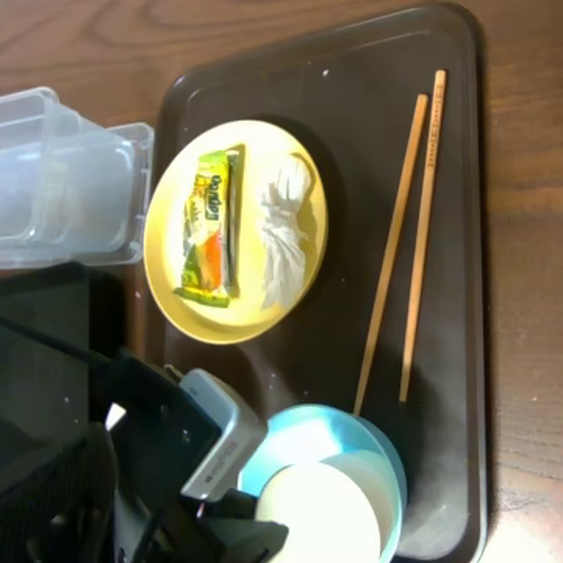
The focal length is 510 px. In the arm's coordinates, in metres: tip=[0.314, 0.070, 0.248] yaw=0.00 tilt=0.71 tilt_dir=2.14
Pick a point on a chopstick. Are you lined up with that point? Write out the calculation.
Chopstick: pixel (424, 99)
Going straight down, the gripper lands at: (526, 391)
Error right in the image ≈ -0.061 m
Error up in the image ≈ 0.206 m
Image right, in the arm's axes = (cos(yaw), sin(yaw)) = (cos(0.00), sin(0.00)) = (1.000, 0.000)
Image up, in the arm's axes = (-sin(yaw), cos(yaw)) = (0.000, 1.000)
Move = error right × image right + error up × image up = -0.061 × (1.000, 0.000) + 0.206 × (0.000, 1.000) = (-0.061, 0.206) m
Target = tip + move = (0.314, 0.070) + (-0.061, 0.206) = (0.253, 0.276) m
Length of the move = √((-0.061)² + 0.206²) = 0.215 m
Lined up (within 0.02 m)? 0.215 ≥ 0.02, so no
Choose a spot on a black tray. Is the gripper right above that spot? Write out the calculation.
Black tray: pixel (330, 85)
Going straight down, the gripper lands at: (526, 391)
Error right in the image ≈ -0.140 m
Error up in the image ≈ 0.237 m
Image right, in the arm's axes = (cos(yaw), sin(yaw)) = (cos(0.00), sin(0.00)) = (1.000, 0.000)
Image up, in the arm's axes = (-sin(yaw), cos(yaw)) = (0.000, 1.000)
Move = error right × image right + error up × image up = -0.140 × (1.000, 0.000) + 0.237 × (0.000, 1.000) = (-0.140, 0.237) m
Target = tip + move = (0.314, 0.070) + (-0.140, 0.237) = (0.174, 0.307) m
Length of the move = √((-0.140)² + 0.237²) = 0.275 m
Lined up (within 0.02 m)? 0.275 ≥ 0.02, so no
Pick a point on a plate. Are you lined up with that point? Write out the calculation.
Plate: pixel (219, 326)
Going straight down, the gripper lands at: (526, 391)
Error right in the image ≈ -0.241 m
Error up in the image ≈ 0.046 m
Image right, in the arm's axes = (cos(yaw), sin(yaw)) = (cos(0.00), sin(0.00)) = (1.000, 0.000)
Image up, in the arm's axes = (-sin(yaw), cos(yaw)) = (0.000, 1.000)
Move = error right × image right + error up × image up = -0.241 × (1.000, 0.000) + 0.046 × (0.000, 1.000) = (-0.241, 0.046) m
Target = tip + move = (0.314, 0.070) + (-0.241, 0.046) = (0.073, 0.116) m
Length of the move = √((-0.241)² + 0.046²) = 0.245 m
Lined up (within 0.02 m)? 0.245 ≥ 0.02, so no
